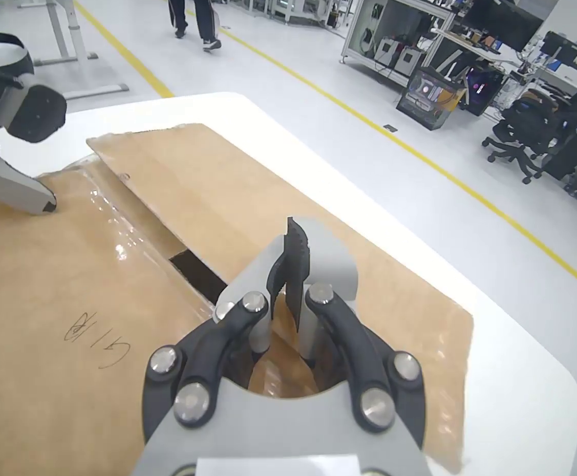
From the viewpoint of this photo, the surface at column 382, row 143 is 194.8 centimetres away.
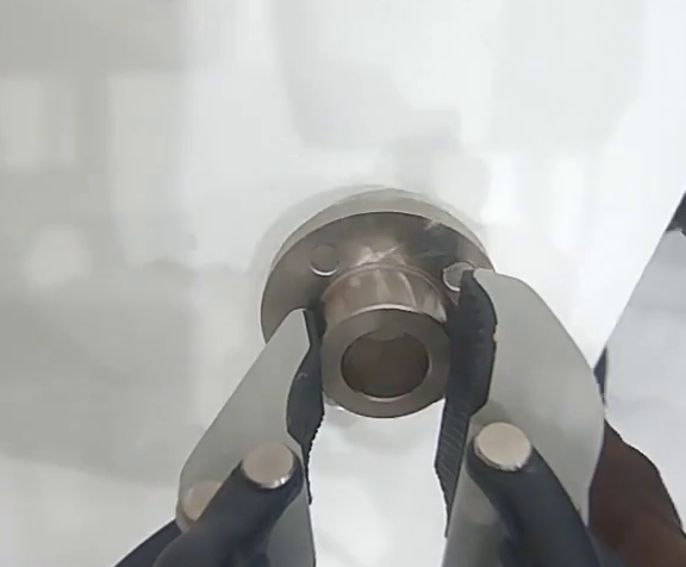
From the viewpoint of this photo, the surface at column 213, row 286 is 14.8 centimetres away.
